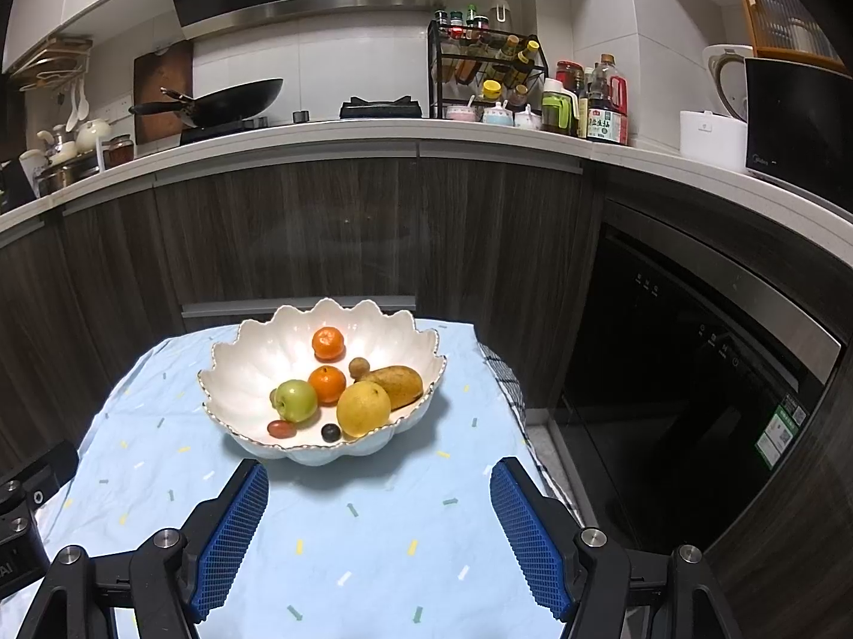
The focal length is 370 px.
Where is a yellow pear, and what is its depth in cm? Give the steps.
Position in the image: (363, 409)
Opposite edges: (337, 420), (388, 396)
Apparent size = √((388 - 337)² + (420 - 396)²) = 56 px
Actual size ≈ 5.7 cm
Distance = focal length · actual size / apparent size = 370 · 5.7 / 56 = 37.7 cm
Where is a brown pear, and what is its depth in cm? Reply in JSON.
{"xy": [394, 383], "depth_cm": 40.1}
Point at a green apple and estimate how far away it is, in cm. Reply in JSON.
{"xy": [296, 399], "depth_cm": 38.8}
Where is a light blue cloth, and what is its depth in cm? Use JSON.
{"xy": [348, 579], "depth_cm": 26.1}
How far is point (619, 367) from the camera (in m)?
0.625
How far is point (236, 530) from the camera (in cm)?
8.6
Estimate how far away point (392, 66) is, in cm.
92.3
